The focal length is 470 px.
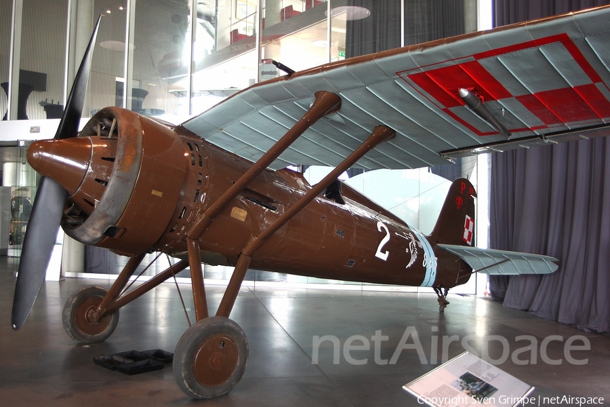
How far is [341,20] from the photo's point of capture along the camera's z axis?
1066cm

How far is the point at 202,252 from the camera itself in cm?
411

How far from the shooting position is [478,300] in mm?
8836

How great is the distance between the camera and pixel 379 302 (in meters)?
8.33

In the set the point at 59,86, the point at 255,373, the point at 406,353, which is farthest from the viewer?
the point at 59,86

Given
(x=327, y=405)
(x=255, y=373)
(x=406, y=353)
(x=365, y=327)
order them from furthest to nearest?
(x=365, y=327), (x=406, y=353), (x=255, y=373), (x=327, y=405)

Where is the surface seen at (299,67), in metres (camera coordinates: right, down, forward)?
(-0.12, -3.10, 10.79)

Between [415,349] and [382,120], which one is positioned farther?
[415,349]

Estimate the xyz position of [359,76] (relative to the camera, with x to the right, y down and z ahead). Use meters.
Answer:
(0.42, -0.97, 3.61)

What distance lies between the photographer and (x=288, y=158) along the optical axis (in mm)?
5555

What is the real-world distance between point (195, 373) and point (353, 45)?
8629 mm

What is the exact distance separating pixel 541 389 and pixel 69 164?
412cm

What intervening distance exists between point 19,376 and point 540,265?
6.42 meters

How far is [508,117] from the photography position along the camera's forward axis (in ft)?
13.5

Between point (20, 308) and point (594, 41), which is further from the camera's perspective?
point (20, 308)

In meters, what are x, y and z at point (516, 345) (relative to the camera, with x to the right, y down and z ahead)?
(2.42, 1.62, 5.40)

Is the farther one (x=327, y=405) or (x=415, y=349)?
(x=415, y=349)

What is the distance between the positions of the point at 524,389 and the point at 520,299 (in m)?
5.62

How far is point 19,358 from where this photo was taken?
4285 mm

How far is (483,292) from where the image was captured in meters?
9.46

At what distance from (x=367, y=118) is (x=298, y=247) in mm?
1384

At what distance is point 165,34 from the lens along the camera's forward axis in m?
11.3

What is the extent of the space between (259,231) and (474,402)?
2.35 meters
